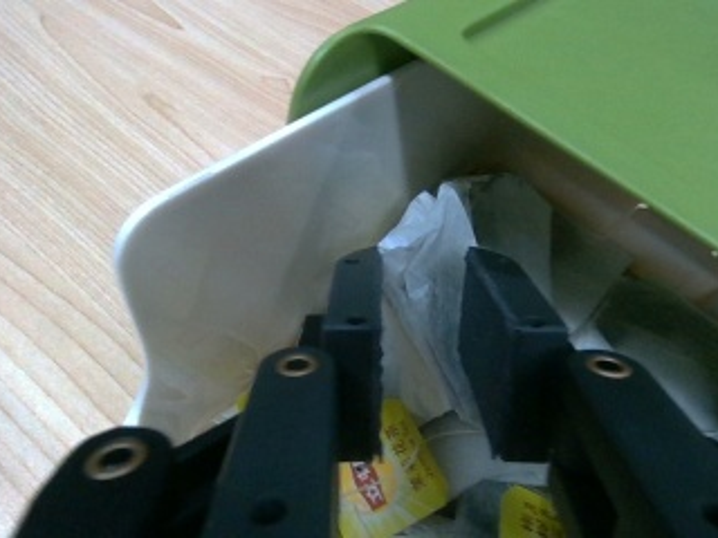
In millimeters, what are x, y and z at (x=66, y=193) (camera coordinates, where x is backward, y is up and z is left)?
(-215, 33, 127)

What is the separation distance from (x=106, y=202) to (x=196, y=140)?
0.178 ft

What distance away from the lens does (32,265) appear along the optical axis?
0.194 meters

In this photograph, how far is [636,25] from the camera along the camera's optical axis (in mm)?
107

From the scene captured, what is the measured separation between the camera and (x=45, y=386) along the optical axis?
0.555ft

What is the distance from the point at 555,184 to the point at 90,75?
244 millimetres

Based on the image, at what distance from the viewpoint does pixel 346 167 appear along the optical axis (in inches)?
4.07

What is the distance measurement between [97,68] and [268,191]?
0.772 ft

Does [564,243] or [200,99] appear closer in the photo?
[564,243]

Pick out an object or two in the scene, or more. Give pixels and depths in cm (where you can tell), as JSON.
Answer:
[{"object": "yellow-tagged packets", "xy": [387, 476], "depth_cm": 11.9}, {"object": "white box", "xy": [223, 279], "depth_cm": 9.5}, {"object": "white paper sachet", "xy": [427, 279]}]

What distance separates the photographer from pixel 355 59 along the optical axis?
8.8 cm

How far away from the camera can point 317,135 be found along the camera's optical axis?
0.090 meters

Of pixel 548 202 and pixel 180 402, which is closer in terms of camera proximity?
pixel 180 402

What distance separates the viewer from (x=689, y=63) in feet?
0.334

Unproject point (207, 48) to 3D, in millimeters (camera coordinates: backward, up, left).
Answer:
(-288, 130, 89)

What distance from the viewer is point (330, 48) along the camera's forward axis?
8.3 centimetres

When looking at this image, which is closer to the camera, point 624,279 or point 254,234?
point 254,234

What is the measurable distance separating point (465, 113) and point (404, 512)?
10.2 centimetres
